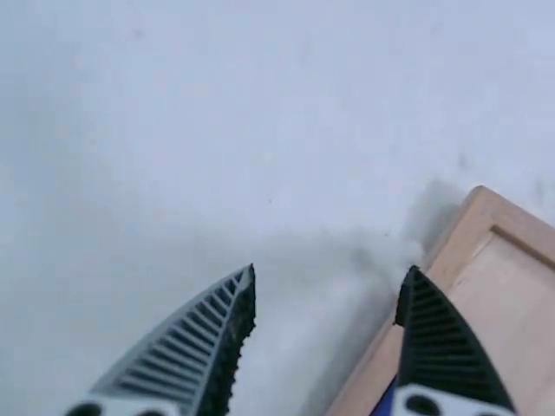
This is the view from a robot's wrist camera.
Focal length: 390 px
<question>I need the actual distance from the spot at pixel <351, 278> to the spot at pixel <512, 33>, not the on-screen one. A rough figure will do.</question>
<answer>The spot at pixel <351, 278> and the spot at pixel <512, 33> are 11 centimetres apart.</answer>
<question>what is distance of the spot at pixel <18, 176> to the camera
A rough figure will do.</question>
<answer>The camera sees the spot at pixel <18, 176> at a depth of 16 centimetres.</answer>
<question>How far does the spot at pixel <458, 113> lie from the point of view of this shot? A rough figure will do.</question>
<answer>The z-distance from the camera to the spot at pixel <458, 113> is 15 centimetres.</answer>
